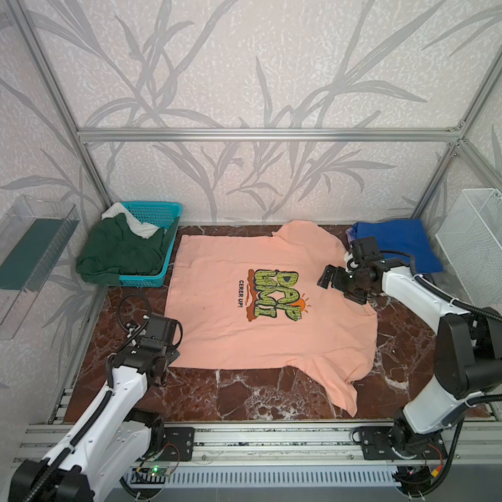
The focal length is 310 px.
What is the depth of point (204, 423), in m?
0.792
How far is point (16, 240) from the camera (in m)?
0.744
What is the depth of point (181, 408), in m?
0.806
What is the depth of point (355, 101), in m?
0.917
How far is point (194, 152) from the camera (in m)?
1.044
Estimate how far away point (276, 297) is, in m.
1.024
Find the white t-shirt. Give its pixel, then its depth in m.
(145, 230), 1.210 m
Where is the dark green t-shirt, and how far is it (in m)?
(108, 250), 1.058 m
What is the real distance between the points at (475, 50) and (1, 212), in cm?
125.0
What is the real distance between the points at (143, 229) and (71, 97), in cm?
49.0
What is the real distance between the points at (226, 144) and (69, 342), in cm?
80.6
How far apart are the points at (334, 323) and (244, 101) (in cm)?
72.7
